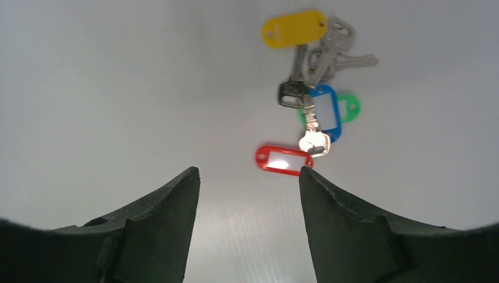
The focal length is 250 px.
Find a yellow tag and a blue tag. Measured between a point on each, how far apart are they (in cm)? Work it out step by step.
Yellow tag: pixel (295, 29), depth ≈ 19.4 cm
Blue tag: pixel (323, 94), depth ≈ 20.0 cm
Difference in the image plane ≈ 5.4 cm
Depth difference = 20.0 − 19.4 = 0.6 cm
Distance = √(difference in the image plane² + depth difference²) = √(5.4² + 0.6²) = 5.4 cm
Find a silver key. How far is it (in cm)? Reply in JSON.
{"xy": [314, 144], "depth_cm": 21.0}
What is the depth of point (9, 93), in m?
0.215
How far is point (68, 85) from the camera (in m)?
0.212
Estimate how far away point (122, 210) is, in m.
0.082
